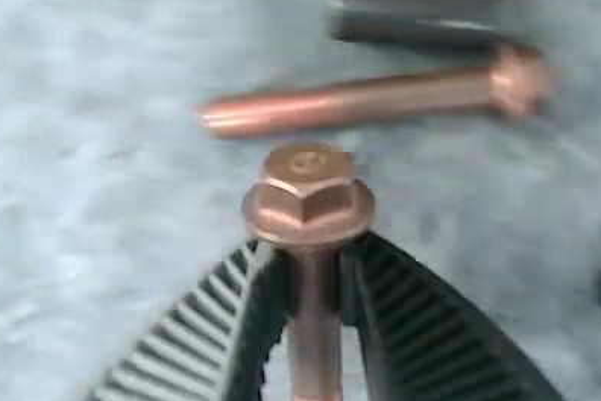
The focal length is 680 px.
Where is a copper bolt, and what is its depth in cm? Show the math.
Location: (513, 84)
Edges: (212, 102), (550, 80)
Size in the image = sqrt((550 - 212)^2 + (102 - 80)^2) = 339 px
Physical size ≈ 7.9 cm
Distance = focal length * physical size / size in the image = 680 * 7.9 / 339 = 15.8 cm
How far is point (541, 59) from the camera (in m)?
0.161
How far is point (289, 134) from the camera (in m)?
0.163
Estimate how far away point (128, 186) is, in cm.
16.0
